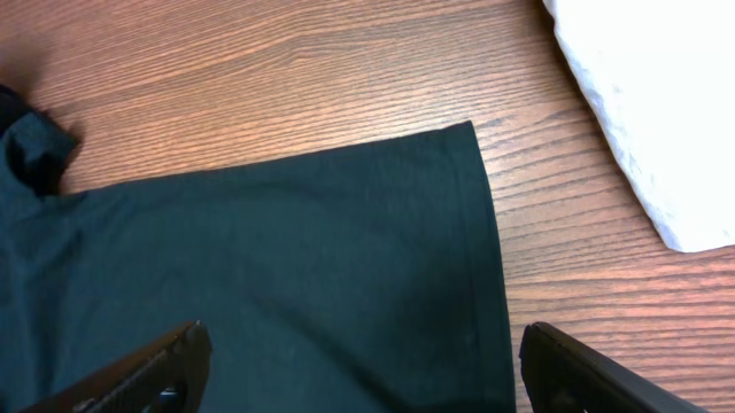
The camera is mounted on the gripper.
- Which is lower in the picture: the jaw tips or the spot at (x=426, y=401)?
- The spot at (x=426, y=401)
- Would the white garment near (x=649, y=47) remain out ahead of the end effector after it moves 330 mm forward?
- No
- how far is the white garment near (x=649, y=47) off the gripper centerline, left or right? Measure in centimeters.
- Right: 15.1 cm
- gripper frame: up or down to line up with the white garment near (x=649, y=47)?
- Up
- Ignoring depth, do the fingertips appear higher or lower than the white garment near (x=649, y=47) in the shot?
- Lower
